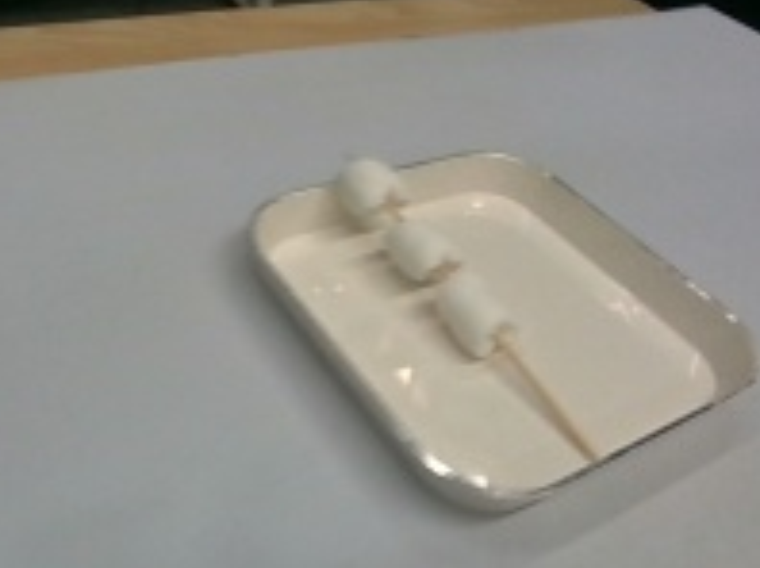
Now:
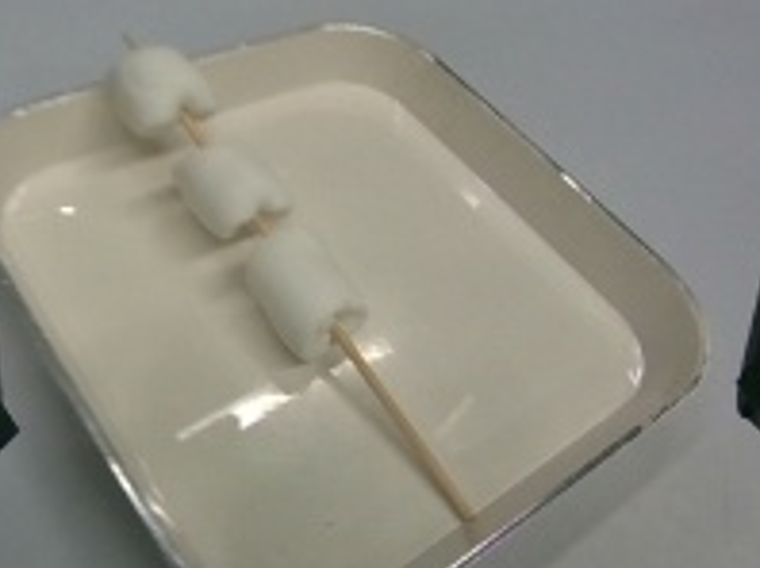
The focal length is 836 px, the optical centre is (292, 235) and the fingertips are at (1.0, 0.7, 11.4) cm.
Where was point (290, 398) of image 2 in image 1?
[469, 381]
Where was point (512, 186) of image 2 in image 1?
[611, 260]
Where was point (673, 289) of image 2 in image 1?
[731, 324]
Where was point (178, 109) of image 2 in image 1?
[385, 198]
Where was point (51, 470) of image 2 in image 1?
[320, 412]
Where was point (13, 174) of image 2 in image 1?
[277, 237]
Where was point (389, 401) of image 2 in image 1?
[538, 386]
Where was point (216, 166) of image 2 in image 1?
[415, 233]
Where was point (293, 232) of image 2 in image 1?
[467, 275]
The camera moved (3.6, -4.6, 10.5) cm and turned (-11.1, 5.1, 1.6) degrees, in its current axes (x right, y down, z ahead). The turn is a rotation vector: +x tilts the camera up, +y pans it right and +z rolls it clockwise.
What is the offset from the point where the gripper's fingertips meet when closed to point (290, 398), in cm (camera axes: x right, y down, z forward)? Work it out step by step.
In image 1: (469, 381)
Lens distortion: small
With the camera's turn undone = (469, 381) rotated by (11.1, -5.1, -1.6) degrees = (392, 213)
Disparity in y = 213 - 398 = -185 px
Pixels from centre = 213 - 235 = -22 px
Depth = (focal length * move down - pixels from centre * move ahead) / disparity = (836 * (-4.6) - (-22) * 10.5) / (-185) = (-3845.6 - (-231)) / (-185) = -3614.6 / (-185) = 19.5 cm
Right of the camera = (x - centre x) * depth / focal length = (290 - 292) * 19.5 / 836 = 0.0 cm
Down from the camera = (y - centre y) * depth / focal length = (398 - 235) * 19.5 / 836 = 3.8 cm
From the fingertips = (right, down, depth) - fingertips = (0.0, 3.8, 19.5) - (1.0, 0.7, 11.4) = (-1.0, 3.1, 8.1) cm
Would the fingertips close on that exact spot? no
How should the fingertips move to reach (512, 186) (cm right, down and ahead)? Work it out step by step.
In image 1: (611, 260)
Lens distortion: small
With the camera's turn undone = (611, 260) rotated by (11.1, -5.1, -1.6) degrees = (530, 91)
Disparity in y = 91 - 186 = -95 px
Pixels from centre = 91 - 235 = -144 px
Depth = (focal length * move down - pixels from centre * move ahead) / disparity = (836 * (-4.6) - (-144) * 10.5) / (-95) = (-3845.6 - (-1512)) / (-95) = -2333.6 / (-95) = 24.6 cm
Right of the camera = (x - centre x) * depth / focal length = (512 - 292) * 24.6 / 836 = 6.5 cm
Down from the camera = (y - centre y) * depth / focal length = (186 - 235) * 24.6 / 836 = -1.4 cm
From the fingertips = (right, down, depth) - fingertips = (6.5, -1.4, 24.6) - (1.0, 0.7, 11.4) = (5.5, -2.1, 13.2) cm
Would the fingertips close on that exact spot? no
